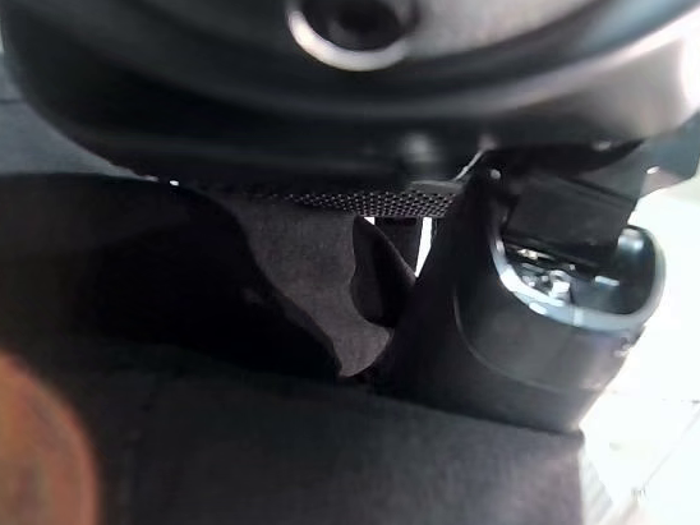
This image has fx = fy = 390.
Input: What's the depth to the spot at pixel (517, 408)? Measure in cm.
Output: 5.9 centimeters
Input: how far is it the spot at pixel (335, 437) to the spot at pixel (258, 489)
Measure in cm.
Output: 1.3 centimeters
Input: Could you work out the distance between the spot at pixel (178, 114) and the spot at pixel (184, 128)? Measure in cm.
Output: 0.2 centimeters
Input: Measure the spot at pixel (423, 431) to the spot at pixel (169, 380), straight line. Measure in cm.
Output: 4.1 centimeters
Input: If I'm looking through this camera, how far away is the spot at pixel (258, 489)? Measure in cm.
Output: 5.2 centimeters
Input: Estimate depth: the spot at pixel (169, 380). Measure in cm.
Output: 6.1 centimeters
